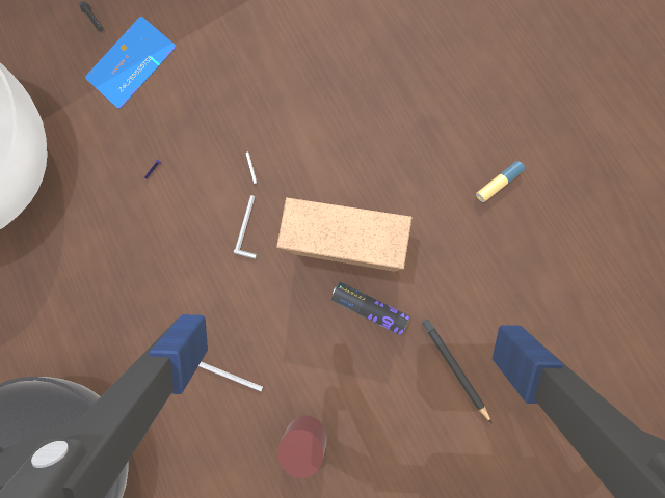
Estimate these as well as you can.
Operator: Please tell me the depth of the battery at (x=370, y=308) as seen from the camera. [centimeters]
Robot: That's 26.9 centimetres.
Operator: How far away from the viewer does the cylinder at (x=302, y=447) sit? [centimeters]
Robot: That's 25.6 centimetres.
Operator: The box at (x=344, y=234) vs point (x=121, y=164), which is nearer the lens?
Robot: the box at (x=344, y=234)
Operator: Give the depth of the hex key at (x=242, y=231) relative to the camera. [centimeters]
Robot: Its depth is about 30.1 centimetres.
Operator: Say the depth of the pencil at (x=455, y=368). [centimeters]
Robot: Somewhere near 27.0 centimetres.
